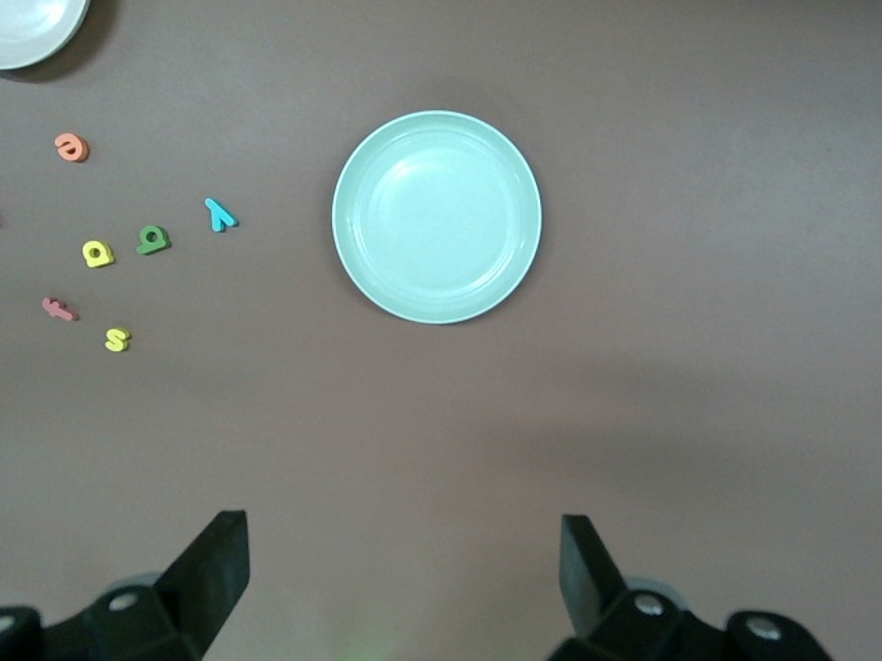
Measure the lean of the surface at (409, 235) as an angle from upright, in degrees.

88

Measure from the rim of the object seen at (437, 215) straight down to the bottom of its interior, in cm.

1.6

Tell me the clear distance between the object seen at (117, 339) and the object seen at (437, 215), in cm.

24.7

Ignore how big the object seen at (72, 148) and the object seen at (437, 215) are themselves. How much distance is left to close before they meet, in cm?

25.1

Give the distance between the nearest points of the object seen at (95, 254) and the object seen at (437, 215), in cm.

23.5

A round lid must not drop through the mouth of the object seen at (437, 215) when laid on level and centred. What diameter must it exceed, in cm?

18.8

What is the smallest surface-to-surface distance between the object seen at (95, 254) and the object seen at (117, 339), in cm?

6.5

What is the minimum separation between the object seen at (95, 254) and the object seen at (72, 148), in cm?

7.8

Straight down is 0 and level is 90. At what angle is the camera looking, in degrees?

13

